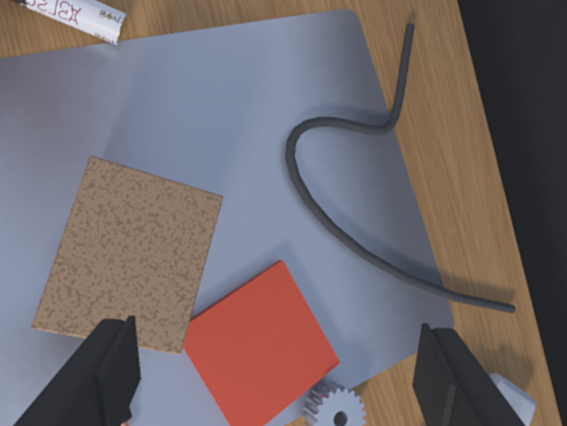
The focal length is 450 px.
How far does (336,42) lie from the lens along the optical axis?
32.4 centimetres

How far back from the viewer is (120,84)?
26.6 cm

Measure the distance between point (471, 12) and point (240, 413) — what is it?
592mm

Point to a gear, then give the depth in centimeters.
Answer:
[327,408], 28.0 centimeters

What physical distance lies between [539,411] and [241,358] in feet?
0.859

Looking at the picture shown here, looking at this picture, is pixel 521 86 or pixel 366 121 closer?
pixel 366 121

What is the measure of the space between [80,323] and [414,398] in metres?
0.240

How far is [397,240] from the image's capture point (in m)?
0.330

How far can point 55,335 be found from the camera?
0.243 metres

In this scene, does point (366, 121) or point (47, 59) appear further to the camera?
point (366, 121)

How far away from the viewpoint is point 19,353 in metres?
0.237

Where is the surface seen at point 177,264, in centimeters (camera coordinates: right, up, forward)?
(-4.9, -2.4, 20.7)

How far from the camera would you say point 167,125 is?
274 mm

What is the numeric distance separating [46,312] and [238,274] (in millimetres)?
119

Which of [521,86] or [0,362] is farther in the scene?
[521,86]

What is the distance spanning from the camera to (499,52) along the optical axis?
1.913 ft

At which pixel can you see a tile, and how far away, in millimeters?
(259, 350), 276 millimeters

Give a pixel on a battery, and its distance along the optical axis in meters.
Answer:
(57, 2), 0.240 meters

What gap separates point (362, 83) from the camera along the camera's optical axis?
330mm

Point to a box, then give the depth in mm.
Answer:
[129,256], 200 mm

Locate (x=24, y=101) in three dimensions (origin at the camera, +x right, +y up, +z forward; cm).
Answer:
(-14.2, 6.1, 24.6)
